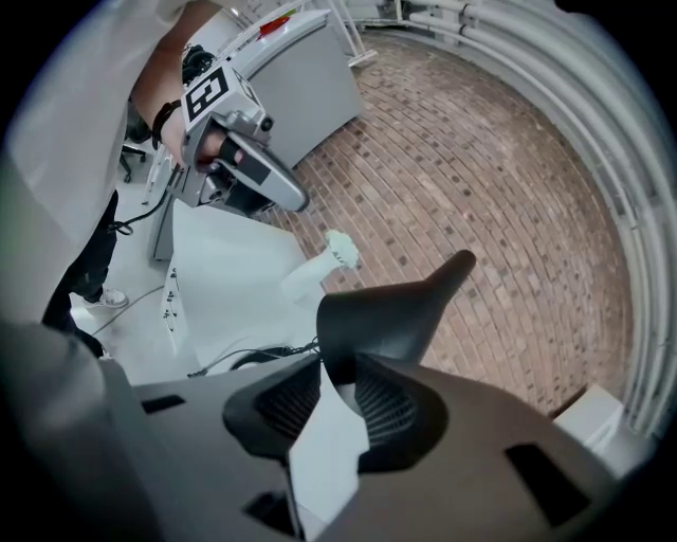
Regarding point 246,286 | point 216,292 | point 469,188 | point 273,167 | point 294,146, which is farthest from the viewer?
point 294,146

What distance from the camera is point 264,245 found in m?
0.633

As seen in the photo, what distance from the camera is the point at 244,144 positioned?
4.37 inches

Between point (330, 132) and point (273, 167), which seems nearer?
point (273, 167)

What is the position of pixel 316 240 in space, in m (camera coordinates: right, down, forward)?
(-0.121, -0.170, 0.833)

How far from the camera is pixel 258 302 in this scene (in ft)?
1.493

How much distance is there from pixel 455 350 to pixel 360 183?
90.3cm

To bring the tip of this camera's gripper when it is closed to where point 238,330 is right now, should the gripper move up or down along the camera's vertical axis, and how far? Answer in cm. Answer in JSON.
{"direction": "down", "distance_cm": 9.4}

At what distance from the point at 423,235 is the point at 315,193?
1.972ft

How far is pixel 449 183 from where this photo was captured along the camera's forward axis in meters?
0.571

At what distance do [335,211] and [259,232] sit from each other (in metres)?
0.384

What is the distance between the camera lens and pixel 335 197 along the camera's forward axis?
0.783m

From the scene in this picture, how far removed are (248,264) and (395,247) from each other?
1.938 ft

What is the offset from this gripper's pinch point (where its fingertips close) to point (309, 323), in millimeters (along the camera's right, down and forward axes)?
(-106, 137, 474)

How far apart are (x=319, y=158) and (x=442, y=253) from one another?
32.70 inches

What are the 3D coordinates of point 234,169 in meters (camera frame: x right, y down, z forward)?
(-0.104, -0.102, 0.125)

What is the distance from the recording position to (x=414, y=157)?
0.622 metres

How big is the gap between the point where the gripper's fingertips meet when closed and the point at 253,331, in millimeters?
374

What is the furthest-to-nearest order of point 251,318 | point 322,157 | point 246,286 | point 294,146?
point 322,157 > point 294,146 > point 246,286 > point 251,318

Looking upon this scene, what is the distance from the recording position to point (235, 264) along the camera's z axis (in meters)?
0.460

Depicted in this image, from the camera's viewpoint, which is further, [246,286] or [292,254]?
[292,254]

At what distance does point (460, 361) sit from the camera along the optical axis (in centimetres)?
56.4

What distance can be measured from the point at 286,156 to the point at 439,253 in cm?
87.9

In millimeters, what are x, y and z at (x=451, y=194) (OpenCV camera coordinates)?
(484, -342, 571)

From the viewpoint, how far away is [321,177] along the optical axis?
814 millimetres

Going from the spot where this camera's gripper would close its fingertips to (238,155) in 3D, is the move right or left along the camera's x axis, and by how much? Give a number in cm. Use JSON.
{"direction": "left", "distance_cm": 8.9}

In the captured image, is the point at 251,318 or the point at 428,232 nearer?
the point at 251,318
